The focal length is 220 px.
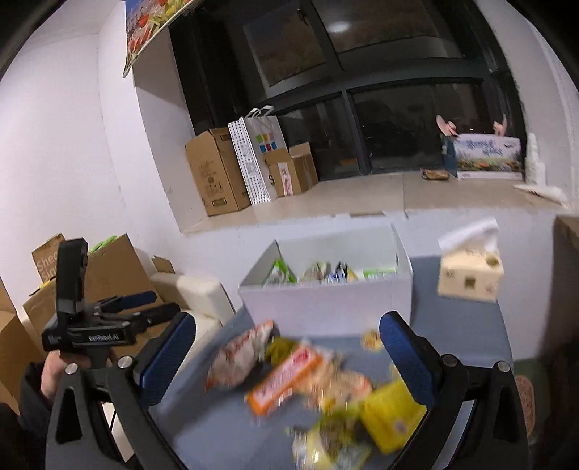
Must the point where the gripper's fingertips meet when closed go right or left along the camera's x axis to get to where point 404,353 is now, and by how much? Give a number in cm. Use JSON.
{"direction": "right", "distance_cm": 5.2}

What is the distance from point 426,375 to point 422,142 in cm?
104.4

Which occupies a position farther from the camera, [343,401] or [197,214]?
[197,214]

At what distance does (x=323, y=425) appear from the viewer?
0.182 metres

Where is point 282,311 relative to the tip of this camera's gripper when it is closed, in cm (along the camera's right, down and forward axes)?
(-0.6, 6.9, 24.1)

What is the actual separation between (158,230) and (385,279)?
3.731ft

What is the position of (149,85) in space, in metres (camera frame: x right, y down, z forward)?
(-0.655, -0.800, 0.702)

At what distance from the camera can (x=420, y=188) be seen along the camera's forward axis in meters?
0.583

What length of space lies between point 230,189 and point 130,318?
82.6cm

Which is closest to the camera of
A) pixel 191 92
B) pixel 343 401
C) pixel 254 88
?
pixel 343 401

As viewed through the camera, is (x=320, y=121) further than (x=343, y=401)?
Yes

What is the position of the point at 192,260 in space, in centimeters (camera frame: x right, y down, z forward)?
(-45.1, 5.2, 101.6)

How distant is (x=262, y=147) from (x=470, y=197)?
84.2 cm

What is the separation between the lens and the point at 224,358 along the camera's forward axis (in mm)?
308

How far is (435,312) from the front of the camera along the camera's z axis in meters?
0.325

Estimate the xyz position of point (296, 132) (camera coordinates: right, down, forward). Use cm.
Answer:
(5.9, -61.4, 104.3)

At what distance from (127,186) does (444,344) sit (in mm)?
1514

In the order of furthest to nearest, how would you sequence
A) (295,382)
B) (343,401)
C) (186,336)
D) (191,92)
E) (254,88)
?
(254,88), (191,92), (295,382), (343,401), (186,336)

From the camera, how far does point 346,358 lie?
315 mm

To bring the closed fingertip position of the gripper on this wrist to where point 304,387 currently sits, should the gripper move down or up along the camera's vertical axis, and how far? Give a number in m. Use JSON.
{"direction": "down", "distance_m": 0.154}

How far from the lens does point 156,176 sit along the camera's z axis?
2.787 feet

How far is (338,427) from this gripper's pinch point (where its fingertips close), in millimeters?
173

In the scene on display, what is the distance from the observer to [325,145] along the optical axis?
1.011m

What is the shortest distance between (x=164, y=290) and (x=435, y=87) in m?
1.756

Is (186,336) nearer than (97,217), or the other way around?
(186,336)

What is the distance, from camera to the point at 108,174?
1021 mm

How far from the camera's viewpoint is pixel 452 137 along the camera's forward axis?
0.524m
